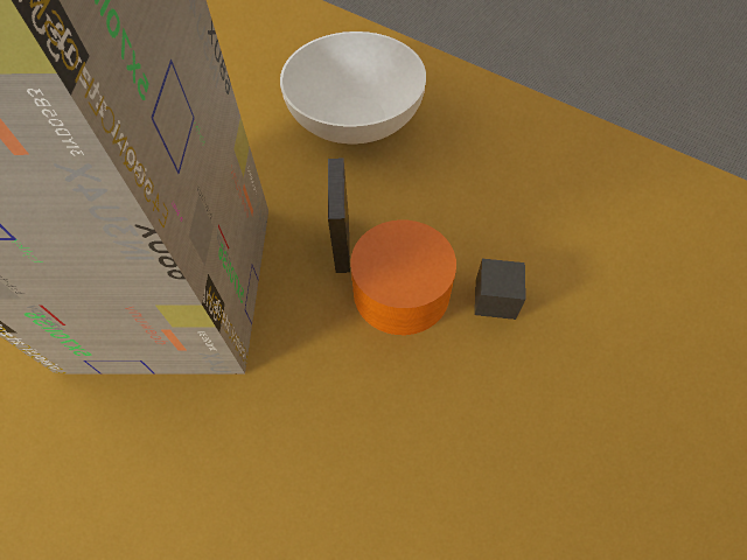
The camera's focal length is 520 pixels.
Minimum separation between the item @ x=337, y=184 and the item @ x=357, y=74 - 4.3 centimeters
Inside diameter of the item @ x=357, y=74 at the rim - 9.7 centimeters
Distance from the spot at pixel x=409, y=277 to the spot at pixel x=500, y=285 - 5.1 centimeters
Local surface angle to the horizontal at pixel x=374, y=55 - 64°
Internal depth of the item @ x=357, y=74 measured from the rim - 3.6 centimeters
